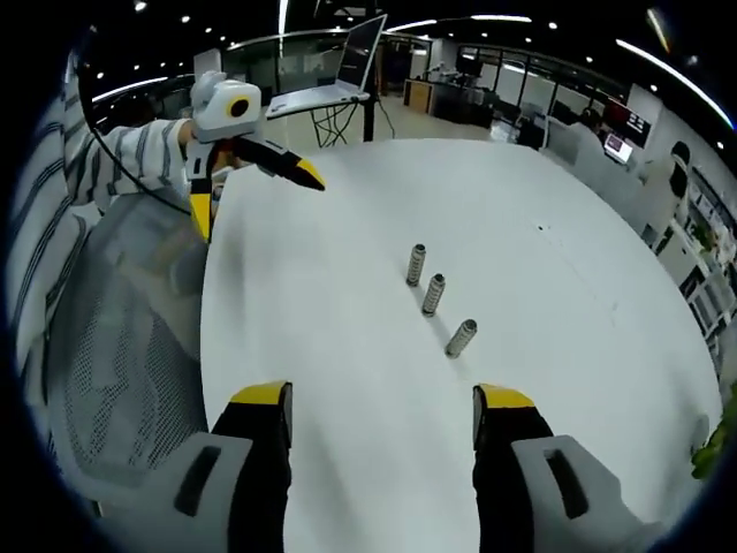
Prompt: point (385, 184) vs point (236, 355), which is further away
Response: point (385, 184)

Prompt: Compute the depth of point (332, 96) in camera coordinates. Report lengths in centimetres.
Response: 51.1

Prompt: closer one? point (365, 286) / point (426, 407)
Response: point (426, 407)

Prompt: I want to know how far point (483, 150) is from the camera. Report lengths in centimetres.
Response: 67.3

